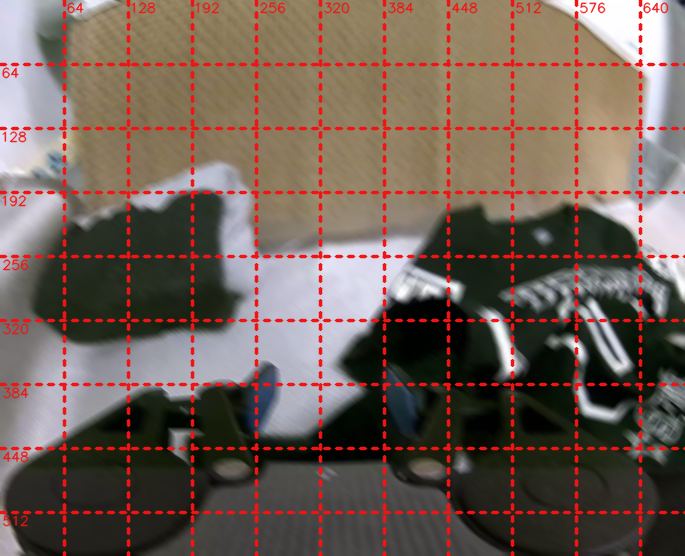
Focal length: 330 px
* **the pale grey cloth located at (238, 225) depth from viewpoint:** 13.2 in
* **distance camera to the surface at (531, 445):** 2.4 in
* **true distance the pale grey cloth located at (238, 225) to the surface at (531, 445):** 12.9 in
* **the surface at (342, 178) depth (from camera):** 16.2 in
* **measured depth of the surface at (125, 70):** 10.6 in
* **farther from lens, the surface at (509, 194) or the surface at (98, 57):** The surface at (509, 194)
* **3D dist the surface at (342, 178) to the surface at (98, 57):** 14.0 in
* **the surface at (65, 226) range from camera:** 11.9 in
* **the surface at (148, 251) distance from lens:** 11.1 in
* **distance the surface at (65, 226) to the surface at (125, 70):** 7.9 in
